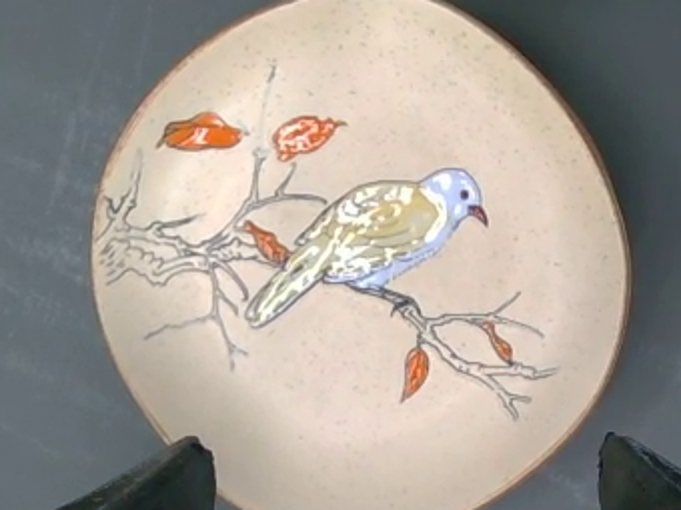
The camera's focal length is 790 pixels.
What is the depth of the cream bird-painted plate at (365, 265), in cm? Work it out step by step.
Actual size ≈ 19.8 cm
Edge pixels: (172, 71), (548, 456)
Size in the image = √((548 - 172)² + (456 - 71)²) = 538 px
Distance from the camera = focal length × actual size / size in the image = 790 × 19.8 / 538 = 29.1 cm
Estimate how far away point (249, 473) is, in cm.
30.8
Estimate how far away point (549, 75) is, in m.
0.301
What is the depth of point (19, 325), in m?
0.357
